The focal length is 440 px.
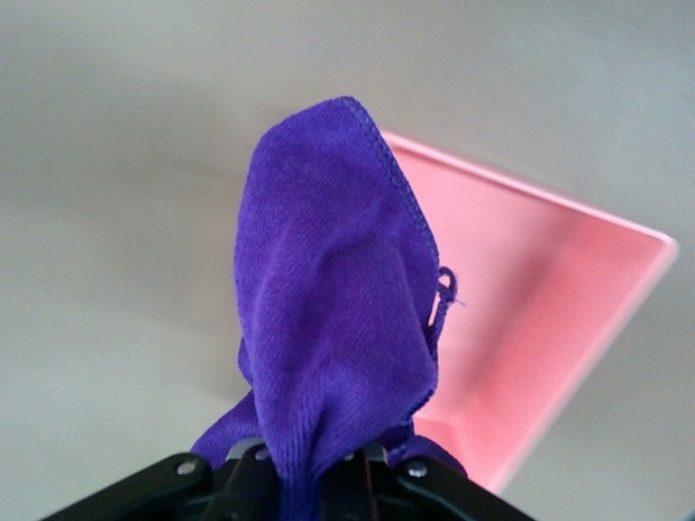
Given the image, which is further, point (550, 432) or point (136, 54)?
point (550, 432)

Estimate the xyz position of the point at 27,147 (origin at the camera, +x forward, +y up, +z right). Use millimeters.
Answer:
(369, 97, -275)

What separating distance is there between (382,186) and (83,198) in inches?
13.65

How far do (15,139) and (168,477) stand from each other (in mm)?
387

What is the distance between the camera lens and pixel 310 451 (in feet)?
0.39

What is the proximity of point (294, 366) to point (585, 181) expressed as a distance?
36.8 centimetres

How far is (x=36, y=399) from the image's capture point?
497 mm

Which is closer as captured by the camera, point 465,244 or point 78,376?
point 465,244

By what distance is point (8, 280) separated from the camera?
16.78 inches

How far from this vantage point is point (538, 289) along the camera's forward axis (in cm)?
44.4

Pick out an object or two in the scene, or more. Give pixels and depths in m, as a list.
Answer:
- pink bin (533, 318): 0.445 m
- cloth (331, 318): 0.139 m

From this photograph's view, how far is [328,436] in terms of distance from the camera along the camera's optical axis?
0.12 m

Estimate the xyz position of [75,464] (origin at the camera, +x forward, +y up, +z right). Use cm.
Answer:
(54.7, -26.0, -34.7)

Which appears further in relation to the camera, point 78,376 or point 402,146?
point 78,376

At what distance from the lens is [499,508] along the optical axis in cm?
9.5

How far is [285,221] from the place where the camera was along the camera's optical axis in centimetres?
15.0

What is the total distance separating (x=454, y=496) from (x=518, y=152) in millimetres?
346

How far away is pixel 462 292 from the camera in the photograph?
444 mm
